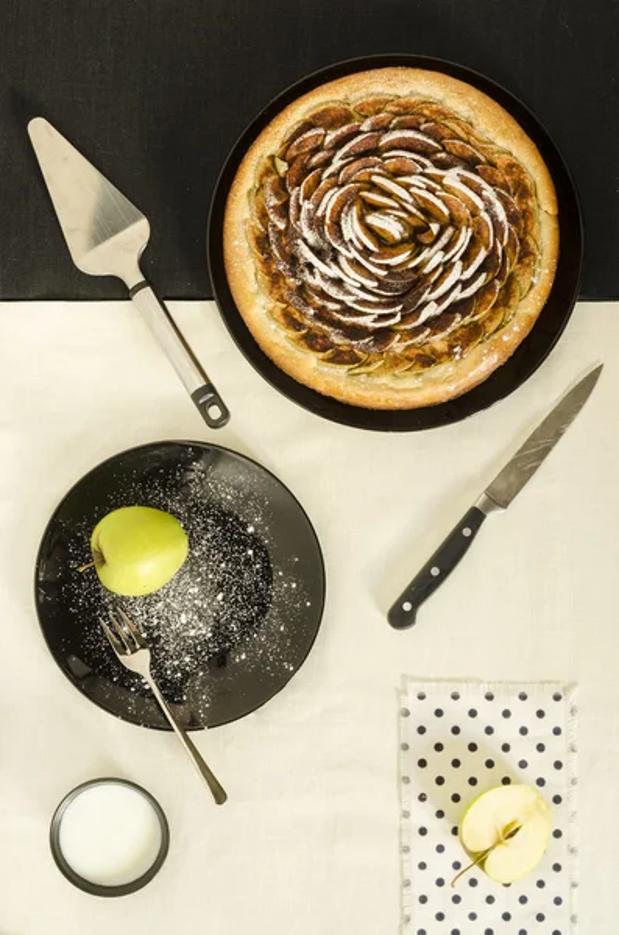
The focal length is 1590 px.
The depth of the glass of milk is 1125 millimetres.
The distance from the fork at column 141, row 666 to the pie server at column 116, row 251 is 297 millimetres.
Straight-line distance, the surface at column 39, row 499 to the black round plate under pie at column 529, row 345: 370 millimetres.
By my estimate, the surface at column 513, row 659 is 1154 millimetres from the camera.
